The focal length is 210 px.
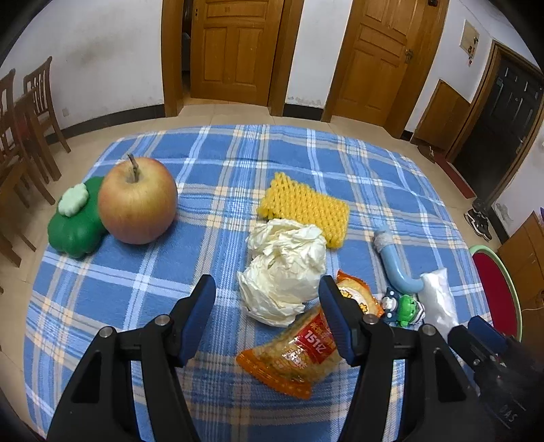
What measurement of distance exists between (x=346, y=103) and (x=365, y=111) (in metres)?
0.252

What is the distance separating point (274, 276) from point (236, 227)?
0.077 meters

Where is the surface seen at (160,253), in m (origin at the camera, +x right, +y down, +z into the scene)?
(-0.088, 0.023, 0.152)

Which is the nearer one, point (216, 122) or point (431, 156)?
point (216, 122)

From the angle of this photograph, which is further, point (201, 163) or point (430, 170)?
point (430, 170)

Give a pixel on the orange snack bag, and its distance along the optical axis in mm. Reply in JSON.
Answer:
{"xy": [306, 350], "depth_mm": 106}

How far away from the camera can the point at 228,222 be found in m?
0.180

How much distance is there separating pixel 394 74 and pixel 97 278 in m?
2.444

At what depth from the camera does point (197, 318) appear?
84 mm

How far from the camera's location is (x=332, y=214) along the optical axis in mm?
184

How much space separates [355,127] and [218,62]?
4.618 feet

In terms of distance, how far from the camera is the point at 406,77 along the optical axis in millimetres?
1374

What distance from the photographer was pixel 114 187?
116mm

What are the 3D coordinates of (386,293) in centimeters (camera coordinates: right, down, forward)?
(10.0, 5.9, 15.3)

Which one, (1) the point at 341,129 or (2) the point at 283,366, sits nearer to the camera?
(2) the point at 283,366

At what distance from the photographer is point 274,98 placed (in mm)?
1483

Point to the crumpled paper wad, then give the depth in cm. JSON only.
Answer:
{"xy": [284, 268], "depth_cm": 11.2}

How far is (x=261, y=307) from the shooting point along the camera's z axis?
109 millimetres

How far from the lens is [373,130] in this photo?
1.787 metres
